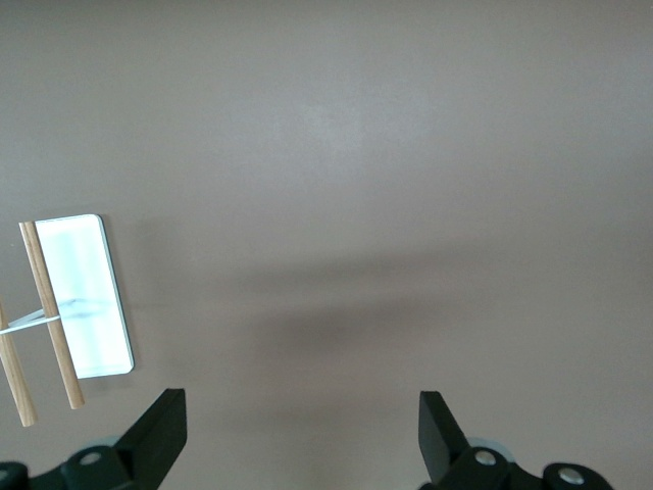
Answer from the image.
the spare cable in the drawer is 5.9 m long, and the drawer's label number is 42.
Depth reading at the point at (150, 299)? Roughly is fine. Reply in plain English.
58 centimeters or so.
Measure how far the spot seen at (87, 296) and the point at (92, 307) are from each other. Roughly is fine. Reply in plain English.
Just about 2 centimeters.
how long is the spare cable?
the spare cable is 5.9 m long.
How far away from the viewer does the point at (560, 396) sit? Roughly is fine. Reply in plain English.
About 59 centimeters from the camera.
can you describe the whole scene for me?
a plain greyish surface fills most of the view, with soft shadows across the middle. on the left there's a shiny pale panel with rounded corners next to two light wooden sticks, with a thin pale strip across them. two black gripper fingers poke in from the bottom.
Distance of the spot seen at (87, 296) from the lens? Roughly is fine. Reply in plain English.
I'd say 58 centimeters.
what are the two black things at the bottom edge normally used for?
they're gripper fingers, used for grasping and holding objects.
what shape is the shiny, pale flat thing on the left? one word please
rectangular
